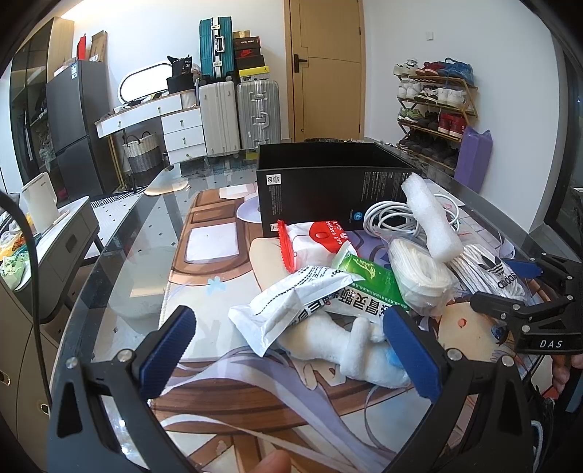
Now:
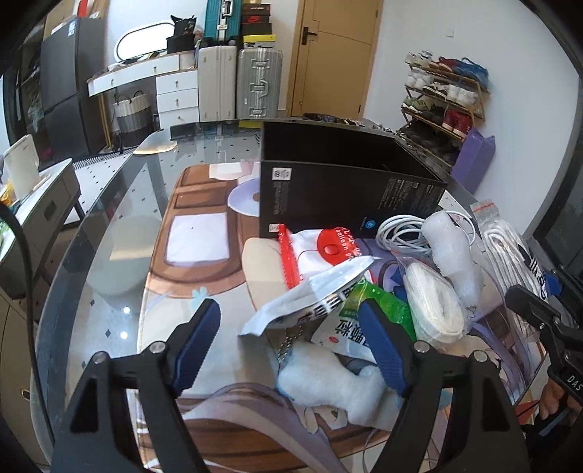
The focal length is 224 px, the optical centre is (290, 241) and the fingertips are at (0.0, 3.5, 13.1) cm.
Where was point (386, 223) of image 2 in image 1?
[370, 210]
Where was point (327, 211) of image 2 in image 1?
[318, 208]
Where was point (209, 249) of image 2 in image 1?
[222, 249]
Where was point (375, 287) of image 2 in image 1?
[360, 258]
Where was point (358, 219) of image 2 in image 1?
[346, 212]
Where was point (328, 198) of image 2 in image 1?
[315, 196]
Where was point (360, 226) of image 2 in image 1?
[349, 219]
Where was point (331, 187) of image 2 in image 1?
[315, 186]
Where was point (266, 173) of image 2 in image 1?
[262, 180]
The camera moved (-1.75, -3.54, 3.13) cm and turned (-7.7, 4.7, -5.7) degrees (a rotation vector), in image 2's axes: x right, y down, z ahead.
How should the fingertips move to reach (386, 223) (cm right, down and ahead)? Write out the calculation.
Same point in image 1: (370, 210)
Lens distortion: small
Corrected for the turn = (370, 210) rotated by (7.7, -4.7, 5.7) degrees = (356, 187)
Disparity in y = 187 - 223 = -36 px
Pixels from centre = 187 - 241 = -54 px
Depth = (focal length * move down - pixels from centre * move ahead) / disparity = (224 * (-3.54) - (-54) * 3.13) / (-36) = (-792.96 - (-169.02)) / (-36) = -623.94 / (-36) = 17.3 cm
Right of the camera: about 8.0 cm
Down from the camera: about -1.5 cm
From the fingertips = (right, down, depth) - fingertips = (8.0, -1.5, 17.3) - (0.0, 3.5, 13.1) = (8.0, -5.0, 4.2) cm
Between the fingers? no
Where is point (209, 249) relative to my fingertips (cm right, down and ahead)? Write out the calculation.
Same point in image 1: (222, 249)
Lens distortion: small
Corrected for the turn = (222, 249) rotated by (7.7, -4.7, 5.7) degrees = (202, 211)
Disparity in y = 211 - 249 = -38 px
Pixels from centre = 211 - 241 = -30 px
Depth = (focal length * move down - pixels from centre * move ahead) / disparity = (224 * (-3.54) - (-30) * 3.13) / (-38) = (-792.96 - (-93.9)) / (-38) = -699.06 / (-38) = 18.4 cm
Right of the camera: about -7.0 cm
Down from the camera: about 0.7 cm
From the fingertips = (right, down, depth) - fingertips = (-7.0, 0.7, 18.4) - (0.0, 3.5, 13.1) = (-7.0, -2.8, 5.3) cm
Between the fingers? no
